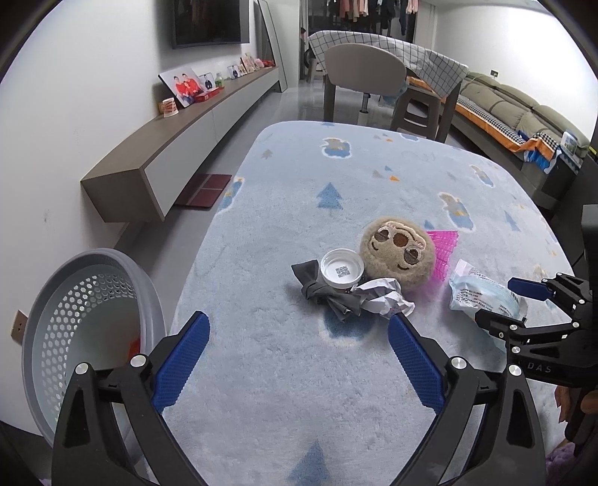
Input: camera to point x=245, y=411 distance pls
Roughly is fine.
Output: From the viewpoint of this photo, point x=245, y=411 is 14 cm away.
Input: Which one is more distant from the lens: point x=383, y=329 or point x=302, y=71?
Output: Of point x=383, y=329 and point x=302, y=71, the camera is farther from point x=302, y=71.
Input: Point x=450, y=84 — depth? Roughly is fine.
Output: Point x=450, y=84 lies at roughly 78 cm from the camera.
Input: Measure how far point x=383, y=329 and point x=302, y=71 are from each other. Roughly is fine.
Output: The direct distance between point x=383, y=329 and point x=302, y=71 works out to 415 cm.
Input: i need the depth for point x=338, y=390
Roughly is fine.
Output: The picture puts point x=338, y=390 at a depth of 15 cm.
